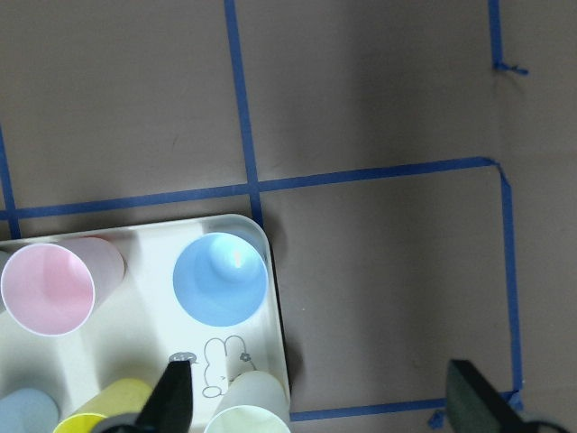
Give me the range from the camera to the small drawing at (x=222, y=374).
around 0.426 meters

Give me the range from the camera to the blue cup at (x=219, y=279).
around 0.406 meters

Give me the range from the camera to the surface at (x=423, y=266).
around 0.409 meters

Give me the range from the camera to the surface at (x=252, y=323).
around 0.418 meters

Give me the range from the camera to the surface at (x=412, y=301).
around 0.414 meters

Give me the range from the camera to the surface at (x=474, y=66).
around 0.385 meters

